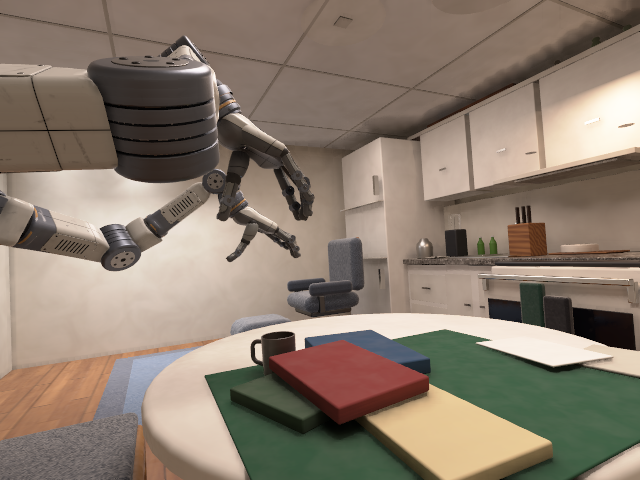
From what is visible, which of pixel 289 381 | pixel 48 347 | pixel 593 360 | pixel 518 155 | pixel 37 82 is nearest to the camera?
pixel 37 82

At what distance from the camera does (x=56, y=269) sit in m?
4.028

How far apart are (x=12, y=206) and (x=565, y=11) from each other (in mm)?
3418

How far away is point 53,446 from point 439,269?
361.0 cm

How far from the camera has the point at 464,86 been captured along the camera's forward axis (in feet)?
12.114

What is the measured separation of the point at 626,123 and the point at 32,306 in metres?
5.775

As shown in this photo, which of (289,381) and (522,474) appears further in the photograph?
(289,381)

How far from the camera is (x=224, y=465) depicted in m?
0.510

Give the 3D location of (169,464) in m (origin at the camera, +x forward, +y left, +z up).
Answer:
(0.572, 0.242, -0.362)

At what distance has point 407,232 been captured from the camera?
4.480 meters

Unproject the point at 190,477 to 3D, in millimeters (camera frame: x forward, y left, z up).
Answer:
(534, 195, -357)

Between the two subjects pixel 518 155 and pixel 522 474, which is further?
pixel 518 155

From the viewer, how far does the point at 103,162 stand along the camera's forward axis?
24.6 centimetres

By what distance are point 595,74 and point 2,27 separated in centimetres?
427.4

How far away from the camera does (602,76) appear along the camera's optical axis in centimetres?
269.6

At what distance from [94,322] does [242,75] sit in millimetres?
3264

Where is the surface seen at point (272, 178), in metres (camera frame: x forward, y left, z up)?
(5.181, 0.693, 0.897)

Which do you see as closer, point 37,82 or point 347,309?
point 37,82

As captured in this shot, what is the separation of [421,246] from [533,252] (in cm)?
126.9

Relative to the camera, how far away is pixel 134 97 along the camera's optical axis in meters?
0.223

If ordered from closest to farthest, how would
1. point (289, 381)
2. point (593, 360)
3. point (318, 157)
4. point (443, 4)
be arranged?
point (289, 381) < point (593, 360) < point (443, 4) < point (318, 157)

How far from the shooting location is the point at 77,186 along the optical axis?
163.70 inches

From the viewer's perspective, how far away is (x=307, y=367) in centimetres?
71.3
